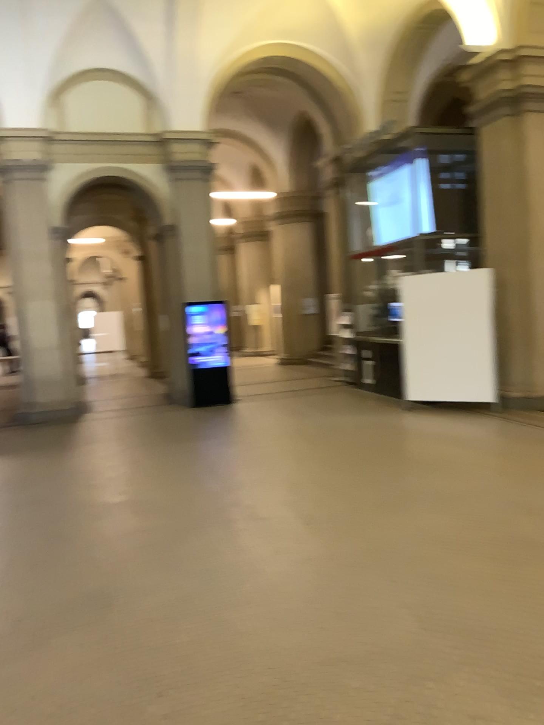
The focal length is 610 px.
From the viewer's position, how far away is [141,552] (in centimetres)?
408

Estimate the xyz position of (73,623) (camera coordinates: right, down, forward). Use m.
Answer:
(-1.04, 1.42, 3.21)

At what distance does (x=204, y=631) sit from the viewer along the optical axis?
3.01 metres

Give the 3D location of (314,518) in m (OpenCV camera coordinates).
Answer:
(0.32, 1.20, 4.45)

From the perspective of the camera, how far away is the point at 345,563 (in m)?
3.67

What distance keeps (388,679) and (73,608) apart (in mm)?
1791

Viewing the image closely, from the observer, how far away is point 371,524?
4262 mm

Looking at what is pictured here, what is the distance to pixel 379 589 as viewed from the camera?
131 inches

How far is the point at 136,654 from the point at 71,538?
1.75 m

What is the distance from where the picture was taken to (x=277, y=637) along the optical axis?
2.91 metres

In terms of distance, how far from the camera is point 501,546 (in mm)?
3781

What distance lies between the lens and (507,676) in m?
2.50

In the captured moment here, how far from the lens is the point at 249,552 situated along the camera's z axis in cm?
394

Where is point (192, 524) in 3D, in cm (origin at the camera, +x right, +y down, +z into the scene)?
(-58, 126, 453)
